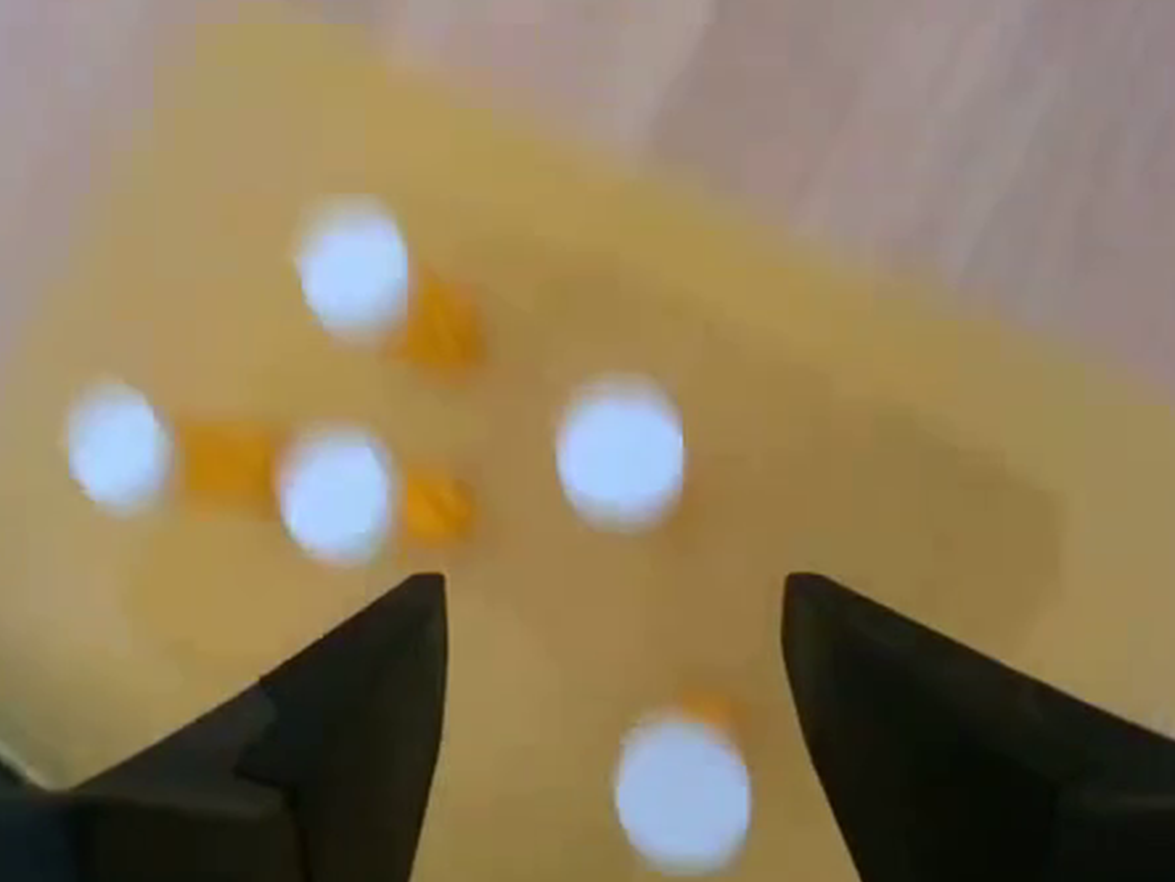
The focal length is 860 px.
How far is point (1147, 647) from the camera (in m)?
0.203
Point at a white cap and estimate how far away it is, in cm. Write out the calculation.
Pixel: (115, 433)
Edges: (74, 477), (157, 421)
Span in the image = sqrt((157 - 74)^2 + (477 - 421)^2) = 100 px
Real span: about 2.4 cm
Distance from the camera = focal length * real span / span in the image = 860 * 2.4 / 100 = 20.6 cm
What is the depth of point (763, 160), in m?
0.229
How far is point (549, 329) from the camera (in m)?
0.238
